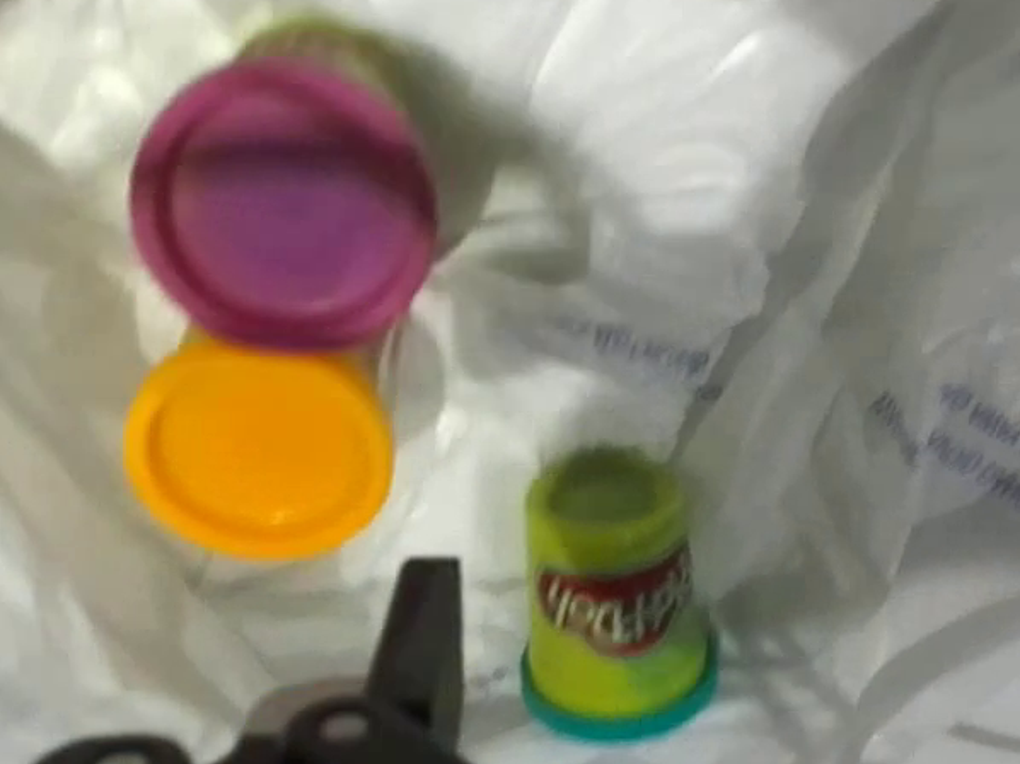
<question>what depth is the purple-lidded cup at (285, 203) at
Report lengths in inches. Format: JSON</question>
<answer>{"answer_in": 8.3}</answer>
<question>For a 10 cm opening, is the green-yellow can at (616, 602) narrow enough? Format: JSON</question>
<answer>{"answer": true}</answer>
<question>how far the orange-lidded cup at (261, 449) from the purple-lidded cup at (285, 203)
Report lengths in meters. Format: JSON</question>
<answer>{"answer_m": 0.052}</answer>
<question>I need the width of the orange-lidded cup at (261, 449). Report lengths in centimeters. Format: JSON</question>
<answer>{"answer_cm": 5.0}</answer>
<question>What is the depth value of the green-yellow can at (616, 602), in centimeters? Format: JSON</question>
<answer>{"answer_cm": 29.4}</answer>
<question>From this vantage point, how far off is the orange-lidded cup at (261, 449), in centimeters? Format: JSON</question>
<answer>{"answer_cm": 24.0}</answer>
